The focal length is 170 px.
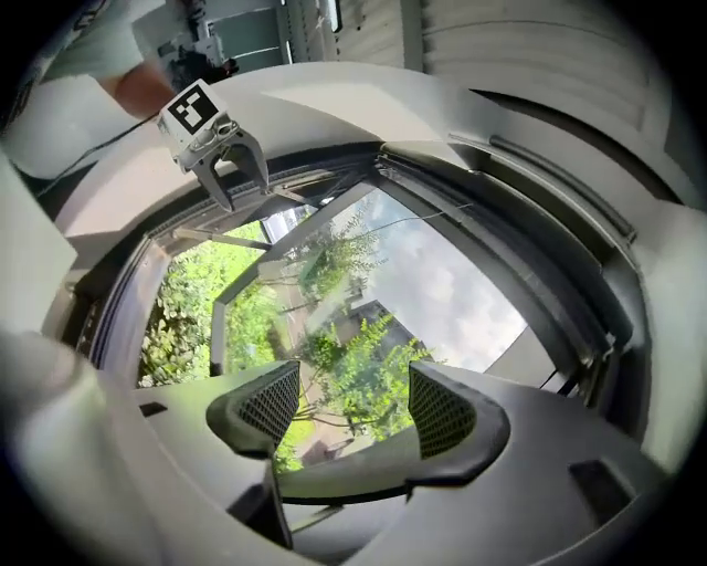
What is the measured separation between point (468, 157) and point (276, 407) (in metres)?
1.02

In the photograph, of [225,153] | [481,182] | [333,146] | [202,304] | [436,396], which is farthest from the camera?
[202,304]

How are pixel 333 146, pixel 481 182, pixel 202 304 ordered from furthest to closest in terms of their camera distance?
pixel 202 304 → pixel 333 146 → pixel 481 182

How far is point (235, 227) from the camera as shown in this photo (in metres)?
0.46

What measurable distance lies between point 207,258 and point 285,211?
0.61 m

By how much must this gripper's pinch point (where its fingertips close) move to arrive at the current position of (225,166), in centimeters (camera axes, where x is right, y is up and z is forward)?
(-32.1, 35.1, 22.2)

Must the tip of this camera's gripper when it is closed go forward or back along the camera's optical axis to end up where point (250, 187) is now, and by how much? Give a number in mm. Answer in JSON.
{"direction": "forward", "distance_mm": 258}

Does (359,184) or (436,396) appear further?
(359,184)

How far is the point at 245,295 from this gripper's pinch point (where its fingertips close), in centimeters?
59.3

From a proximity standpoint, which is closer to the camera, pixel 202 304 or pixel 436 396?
pixel 436 396

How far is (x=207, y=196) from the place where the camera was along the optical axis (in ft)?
1.09

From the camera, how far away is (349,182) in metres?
0.48

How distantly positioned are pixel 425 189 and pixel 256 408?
0.45 metres

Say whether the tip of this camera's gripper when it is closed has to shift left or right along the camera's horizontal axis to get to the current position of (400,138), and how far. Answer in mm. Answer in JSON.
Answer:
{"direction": "right", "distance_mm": 171}

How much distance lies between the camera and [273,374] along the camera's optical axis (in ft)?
0.28

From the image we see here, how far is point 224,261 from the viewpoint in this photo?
874 mm

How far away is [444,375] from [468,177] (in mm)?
371

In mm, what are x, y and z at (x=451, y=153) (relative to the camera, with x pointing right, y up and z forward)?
(423, 537, 548)

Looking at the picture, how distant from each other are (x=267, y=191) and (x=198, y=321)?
616 mm

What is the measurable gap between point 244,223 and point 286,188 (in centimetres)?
17.8

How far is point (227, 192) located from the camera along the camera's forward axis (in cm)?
21.1

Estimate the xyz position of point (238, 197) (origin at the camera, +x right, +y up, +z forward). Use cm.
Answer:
(-29.7, 21.8, 36.7)

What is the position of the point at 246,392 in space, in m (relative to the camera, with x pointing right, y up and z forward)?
(-0.048, -0.052, 0.061)

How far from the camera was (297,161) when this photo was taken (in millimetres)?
384

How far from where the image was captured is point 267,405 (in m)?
0.07

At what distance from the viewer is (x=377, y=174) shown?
483 mm
